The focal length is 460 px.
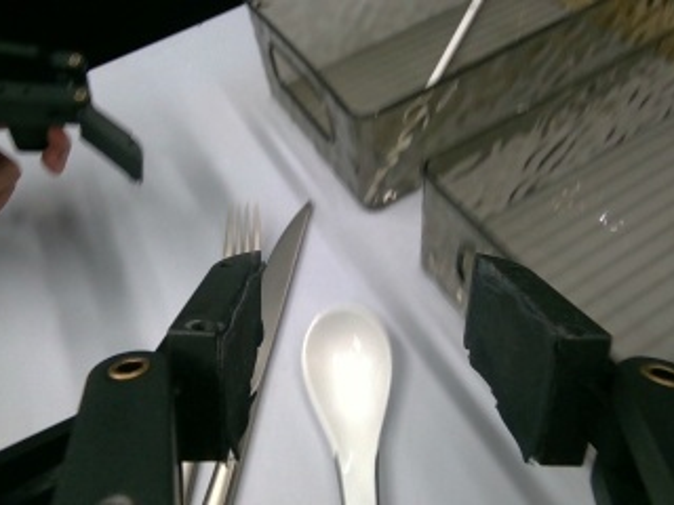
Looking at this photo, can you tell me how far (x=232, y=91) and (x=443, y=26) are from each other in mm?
181

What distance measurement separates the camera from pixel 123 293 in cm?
27.6

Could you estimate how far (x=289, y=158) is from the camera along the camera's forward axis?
32.1 centimetres

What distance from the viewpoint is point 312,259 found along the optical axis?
0.271m

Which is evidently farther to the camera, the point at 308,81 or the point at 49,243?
the point at 49,243

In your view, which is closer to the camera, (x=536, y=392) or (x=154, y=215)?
(x=536, y=392)

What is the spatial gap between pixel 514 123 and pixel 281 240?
0.468 feet

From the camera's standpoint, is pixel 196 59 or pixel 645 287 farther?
pixel 196 59

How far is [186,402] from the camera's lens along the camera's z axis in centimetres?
6.6

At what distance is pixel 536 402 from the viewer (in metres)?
0.074

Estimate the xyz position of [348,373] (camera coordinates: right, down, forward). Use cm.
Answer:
(0.5, 5.9, 22.5)

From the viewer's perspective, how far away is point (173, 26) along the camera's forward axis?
1.479 ft

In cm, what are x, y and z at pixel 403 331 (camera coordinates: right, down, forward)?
(3.4, 4.1, 23.8)

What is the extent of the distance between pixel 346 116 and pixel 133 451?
0.669ft

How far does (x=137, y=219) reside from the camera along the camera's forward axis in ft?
1.011

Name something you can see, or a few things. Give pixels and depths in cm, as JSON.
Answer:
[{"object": "spoon", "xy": [350, 386], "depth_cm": 22.4}]

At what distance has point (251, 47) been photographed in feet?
1.328

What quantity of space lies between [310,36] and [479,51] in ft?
0.426
